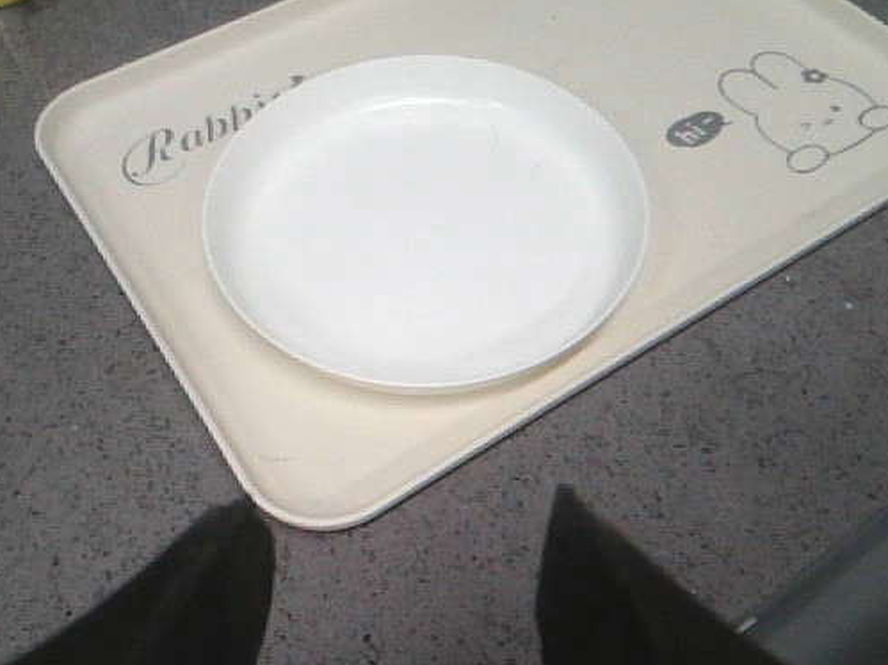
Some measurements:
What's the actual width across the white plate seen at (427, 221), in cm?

Approx. 18.1 centimetres

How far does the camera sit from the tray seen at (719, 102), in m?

Approx. 0.409 metres

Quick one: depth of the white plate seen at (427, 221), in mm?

Approx. 377 millimetres

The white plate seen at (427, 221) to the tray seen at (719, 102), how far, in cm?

Approx. 15.3 centimetres

